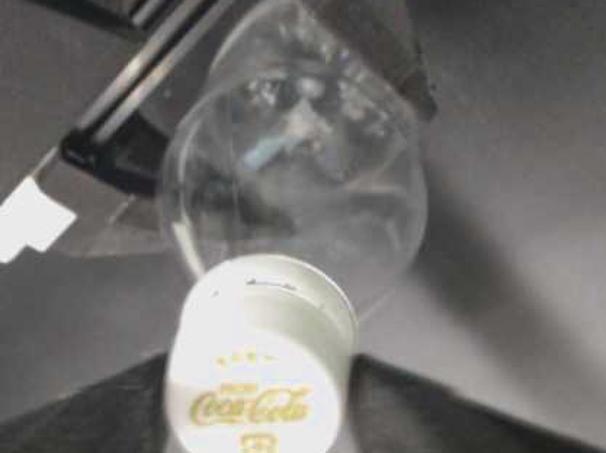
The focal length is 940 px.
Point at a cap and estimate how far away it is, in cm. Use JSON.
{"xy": [257, 376], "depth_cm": 14.9}
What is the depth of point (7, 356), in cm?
39.3
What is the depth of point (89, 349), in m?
0.385
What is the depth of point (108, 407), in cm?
12.0
